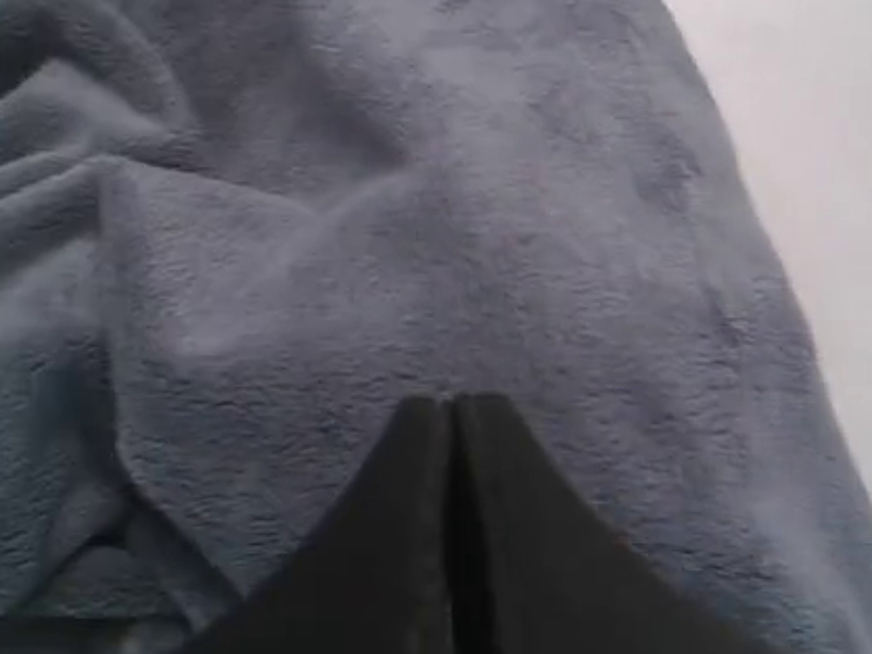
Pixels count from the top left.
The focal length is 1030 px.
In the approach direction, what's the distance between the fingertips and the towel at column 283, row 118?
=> Roughly 17.0 centimetres.
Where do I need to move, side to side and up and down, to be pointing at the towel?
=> 4.5 centimetres left, then 0.6 centimetres up.
